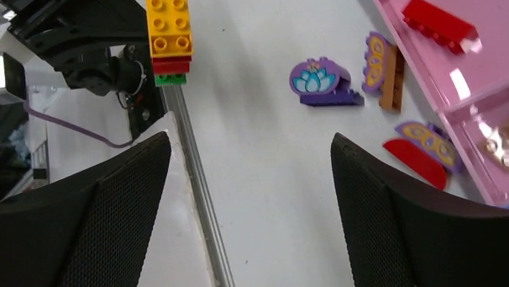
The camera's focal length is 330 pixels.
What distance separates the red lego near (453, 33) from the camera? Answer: 0.285 m
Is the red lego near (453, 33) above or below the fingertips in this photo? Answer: above
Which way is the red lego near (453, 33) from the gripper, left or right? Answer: right
